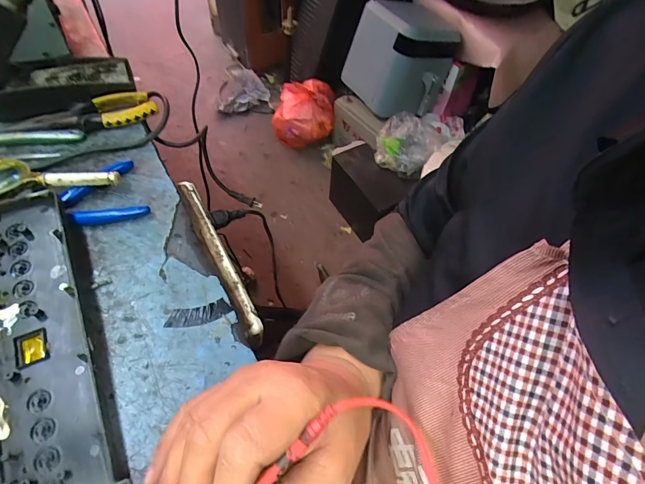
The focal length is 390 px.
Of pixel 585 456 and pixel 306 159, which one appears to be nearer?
pixel 585 456

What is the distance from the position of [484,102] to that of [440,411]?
4.944ft

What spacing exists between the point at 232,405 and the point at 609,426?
0.174 metres

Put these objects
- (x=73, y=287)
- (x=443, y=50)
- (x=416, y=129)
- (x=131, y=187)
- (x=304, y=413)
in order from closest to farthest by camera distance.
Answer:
(x=304, y=413) < (x=73, y=287) < (x=131, y=187) < (x=416, y=129) < (x=443, y=50)

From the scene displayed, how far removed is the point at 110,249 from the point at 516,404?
35.8 cm

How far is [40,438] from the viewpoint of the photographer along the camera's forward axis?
271mm

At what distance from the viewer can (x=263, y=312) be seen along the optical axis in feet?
2.108

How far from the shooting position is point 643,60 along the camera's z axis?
20.0cm

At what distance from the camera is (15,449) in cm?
26.6

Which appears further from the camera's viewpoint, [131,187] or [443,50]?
[443,50]

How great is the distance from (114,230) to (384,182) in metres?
0.997

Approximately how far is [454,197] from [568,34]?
0.129 m

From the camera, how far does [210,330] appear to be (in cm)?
33.3

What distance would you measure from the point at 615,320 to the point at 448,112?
4.785 feet

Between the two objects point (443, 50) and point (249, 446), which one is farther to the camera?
point (443, 50)

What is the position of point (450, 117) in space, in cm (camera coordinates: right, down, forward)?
(48.4, -47.1, 146.1)

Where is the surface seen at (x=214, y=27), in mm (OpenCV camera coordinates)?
(-562, -1113, 2007)

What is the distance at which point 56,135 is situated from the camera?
1.466ft

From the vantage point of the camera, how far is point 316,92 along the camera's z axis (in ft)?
5.101

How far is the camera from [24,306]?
31.8cm

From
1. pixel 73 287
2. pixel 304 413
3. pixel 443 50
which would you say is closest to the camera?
pixel 304 413

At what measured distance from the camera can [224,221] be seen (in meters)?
0.458

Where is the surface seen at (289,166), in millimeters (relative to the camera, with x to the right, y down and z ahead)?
(-132, -301, 1531)
